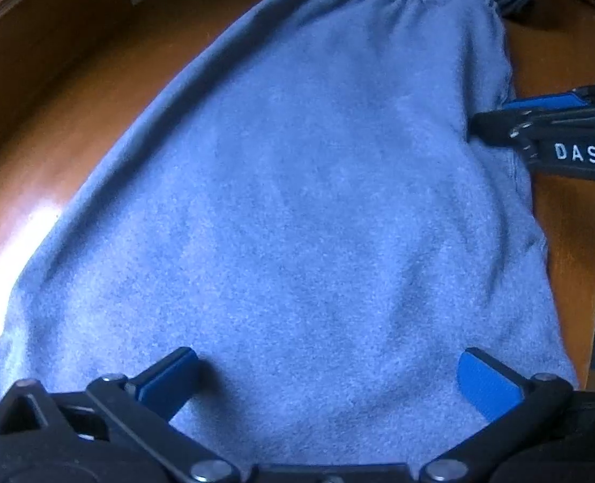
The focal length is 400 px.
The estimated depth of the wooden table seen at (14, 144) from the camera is 224 mm.
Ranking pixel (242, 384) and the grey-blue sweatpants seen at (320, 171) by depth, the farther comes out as the grey-blue sweatpants seen at (320, 171).
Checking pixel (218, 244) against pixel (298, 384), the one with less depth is pixel (298, 384).
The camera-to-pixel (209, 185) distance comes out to 181 mm.
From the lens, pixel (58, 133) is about 224 mm away.
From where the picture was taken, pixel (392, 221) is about 170 mm away.
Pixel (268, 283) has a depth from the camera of 159 mm.
